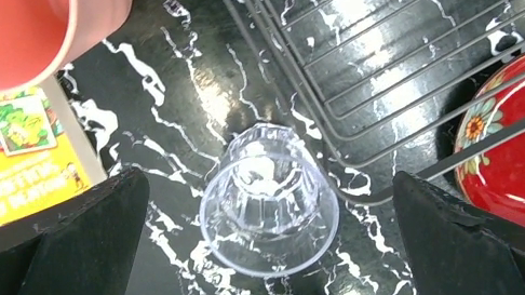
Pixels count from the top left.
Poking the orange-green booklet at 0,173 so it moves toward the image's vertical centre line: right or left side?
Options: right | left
left
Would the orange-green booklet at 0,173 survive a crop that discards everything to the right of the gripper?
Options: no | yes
yes
